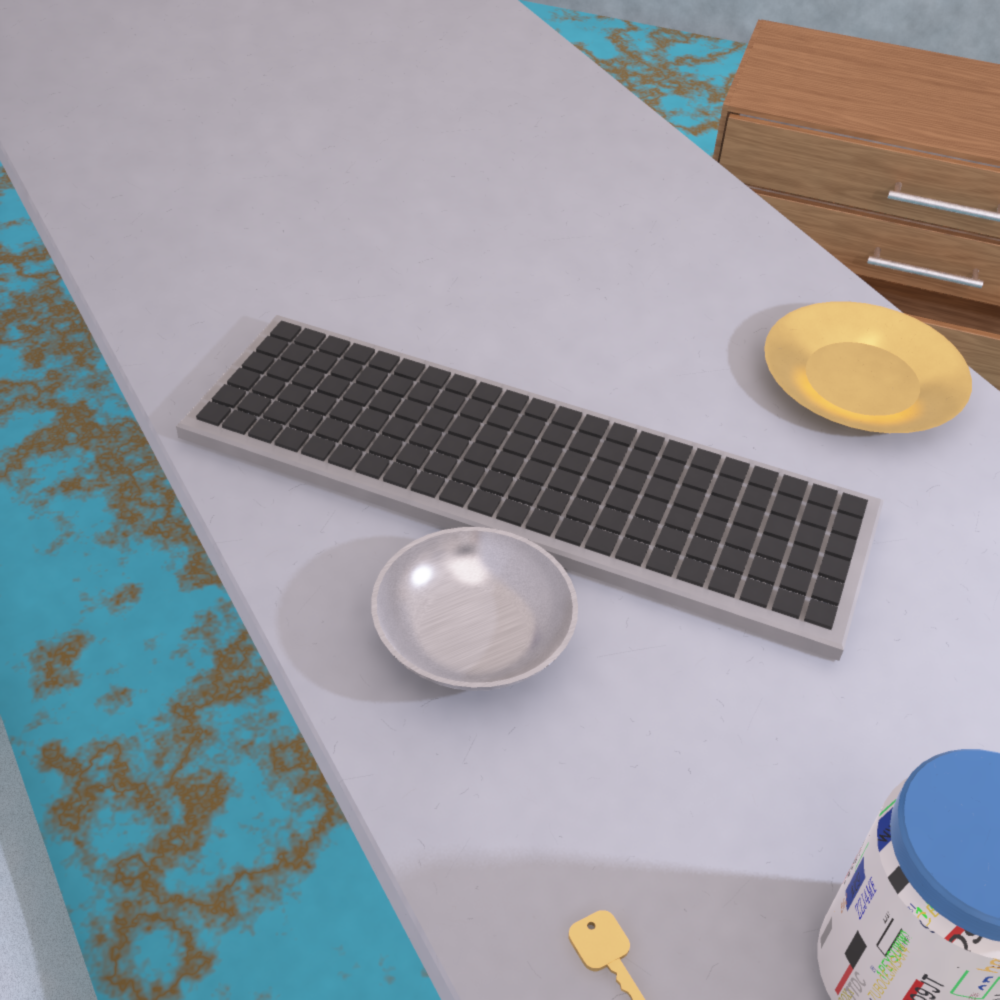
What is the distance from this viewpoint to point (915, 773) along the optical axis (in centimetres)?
50.8

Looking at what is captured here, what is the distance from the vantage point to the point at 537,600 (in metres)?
0.718

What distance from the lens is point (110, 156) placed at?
1045 millimetres

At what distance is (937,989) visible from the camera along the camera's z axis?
50.3cm

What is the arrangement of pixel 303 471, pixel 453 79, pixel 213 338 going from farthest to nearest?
pixel 453 79 > pixel 213 338 > pixel 303 471

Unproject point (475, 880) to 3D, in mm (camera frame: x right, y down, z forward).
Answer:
(-12, 185, 606)

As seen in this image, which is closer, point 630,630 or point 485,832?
point 485,832

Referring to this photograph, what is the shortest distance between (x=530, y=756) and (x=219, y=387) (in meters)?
0.337

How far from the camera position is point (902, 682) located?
0.703 meters

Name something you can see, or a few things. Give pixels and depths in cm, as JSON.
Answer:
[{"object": "bowl", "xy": [474, 608], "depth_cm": 71.9}, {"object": "plate", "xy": [868, 367], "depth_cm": 89.3}]

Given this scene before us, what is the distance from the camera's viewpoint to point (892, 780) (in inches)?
25.88

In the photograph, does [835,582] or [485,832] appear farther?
[835,582]

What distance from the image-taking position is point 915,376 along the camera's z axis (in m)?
0.888

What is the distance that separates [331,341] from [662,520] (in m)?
0.267

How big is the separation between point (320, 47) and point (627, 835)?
0.865 metres

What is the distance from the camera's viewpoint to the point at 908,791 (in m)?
0.502

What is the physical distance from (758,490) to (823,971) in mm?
305

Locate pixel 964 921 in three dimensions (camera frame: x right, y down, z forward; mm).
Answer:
(176, 160, 472)
